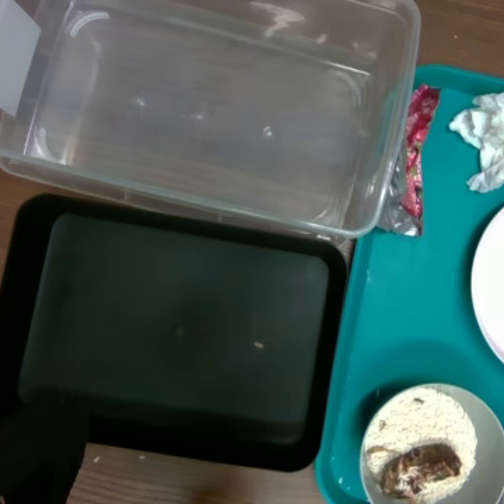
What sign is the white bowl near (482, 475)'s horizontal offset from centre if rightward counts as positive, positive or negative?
positive
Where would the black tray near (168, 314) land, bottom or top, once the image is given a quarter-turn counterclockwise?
bottom
